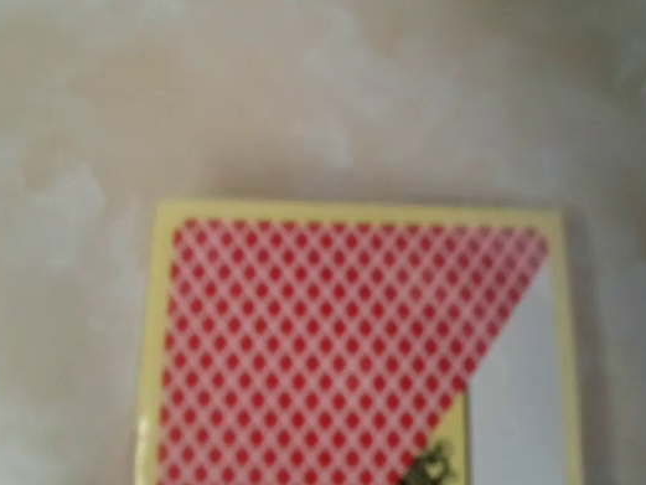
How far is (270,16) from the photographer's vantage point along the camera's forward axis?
129mm

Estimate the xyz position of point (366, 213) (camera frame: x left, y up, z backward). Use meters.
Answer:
(-0.007, 0.004, -0.096)

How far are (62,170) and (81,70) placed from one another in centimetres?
2.3

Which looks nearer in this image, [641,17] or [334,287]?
[334,287]

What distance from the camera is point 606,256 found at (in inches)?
4.63

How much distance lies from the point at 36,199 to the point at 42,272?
0.58 inches

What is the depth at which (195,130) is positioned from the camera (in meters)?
0.120

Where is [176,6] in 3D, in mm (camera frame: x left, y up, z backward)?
(31, 51, -129)

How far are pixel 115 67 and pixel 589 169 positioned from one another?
0.099 meters

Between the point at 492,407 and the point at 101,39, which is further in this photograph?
the point at 101,39

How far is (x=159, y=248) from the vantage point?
0.304 ft

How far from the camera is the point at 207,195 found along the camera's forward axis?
0.382 ft

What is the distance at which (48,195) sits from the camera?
0.114 meters

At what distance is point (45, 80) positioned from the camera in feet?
0.400

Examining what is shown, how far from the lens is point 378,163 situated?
0.120 meters

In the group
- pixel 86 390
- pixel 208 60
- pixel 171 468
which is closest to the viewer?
pixel 171 468

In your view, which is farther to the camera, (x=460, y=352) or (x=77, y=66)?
(x=77, y=66)

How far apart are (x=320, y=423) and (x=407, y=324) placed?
1.9 cm

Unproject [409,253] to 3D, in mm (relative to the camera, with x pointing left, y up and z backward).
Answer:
(-13, -2, -94)

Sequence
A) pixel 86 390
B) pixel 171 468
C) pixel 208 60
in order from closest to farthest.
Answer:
1. pixel 171 468
2. pixel 86 390
3. pixel 208 60

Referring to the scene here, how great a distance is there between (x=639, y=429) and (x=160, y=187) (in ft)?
0.327

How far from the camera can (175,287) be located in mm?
91

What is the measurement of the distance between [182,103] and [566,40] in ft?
0.278
